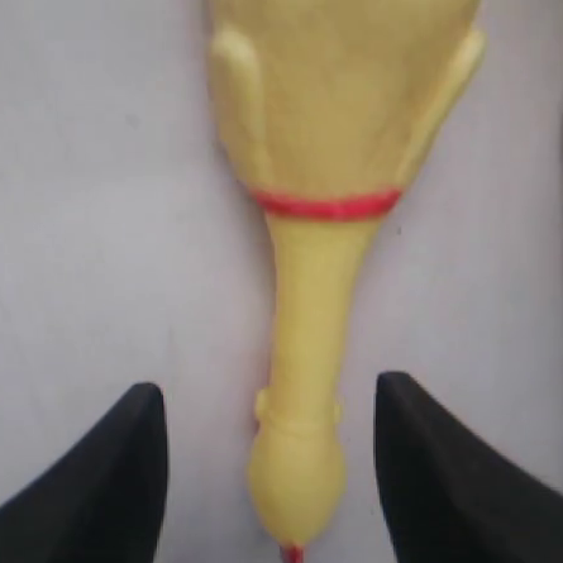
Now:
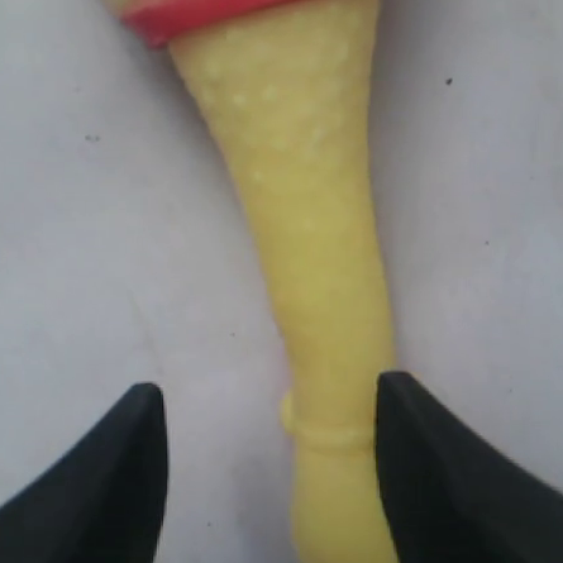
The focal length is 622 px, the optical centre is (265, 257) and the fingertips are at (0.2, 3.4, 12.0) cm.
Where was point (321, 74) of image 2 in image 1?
[349, 248]
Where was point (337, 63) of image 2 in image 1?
[356, 245]
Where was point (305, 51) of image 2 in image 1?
[345, 238]
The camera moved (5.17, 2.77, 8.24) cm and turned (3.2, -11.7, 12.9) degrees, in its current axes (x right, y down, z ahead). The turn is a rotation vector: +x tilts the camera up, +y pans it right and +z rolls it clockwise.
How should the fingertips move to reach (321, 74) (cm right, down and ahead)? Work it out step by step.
Same point in image 1: (349, 248)
Lens distortion: small
Without the rotation = (349, 248) rotated by (-3.2, 11.7, -12.9) degrees = (482, 249)
Disparity in y = 249 - 74 = 175 px
Pixels from centre = 249 - 257 = -8 px
Depth = (focal length * move down - pixels from centre * move ahead) / disparity = (622 * 2.77 - (-8) * 8.24) / 175 = (1722.94 - (-65.92)) / 175 = 1788.86 / 175 = 10.2 cm
Right of the camera = (x - centre x) * depth / focal length = (321 - 265) * 10.2 / 622 = 0.9 cm
Down from the camera = (y - centre y) * depth / focal length = (74 - 257) * 10.2 / 622 = -3.0 cm
Offset = (right, down, depth) - fingertips = (0.9, -3.0, 10.2) - (0.2, 3.4, 12.0) = (0.7, -6.4, -1.8) cm
Between the fingers? no
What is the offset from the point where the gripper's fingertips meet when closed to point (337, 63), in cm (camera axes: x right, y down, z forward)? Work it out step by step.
Same point in image 1: (356, 245)
Lens distortion: small
Without the rotation = (356, 245) rotated by (-3.2, 11.7, -12.9) degrees = (489, 244)
Disparity in y = 244 - 63 = 181 px
Pixels from centre = 244 - 257 = -13 px
Depth = (focal length * move down - pixels from centre * move ahead) / disparity = (622 * 2.77 - (-13) * 8.24) / 181 = (1722.94 - (-107.12)) / 181 = 1830.06 / 181 = 10.1 cm
Right of the camera = (x - centre x) * depth / focal length = (337 - 265) * 10.1 / 622 = 1.2 cm
Down from the camera = (y - centre y) * depth / focal length = (63 - 257) * 10.1 / 622 = -3.2 cm
Offset = (right, down, depth) - fingertips = (1.2, -3.2, 10.1) - (0.2, 3.4, 12.0) = (1.0, -6.6, -1.9) cm
Between the fingers? no
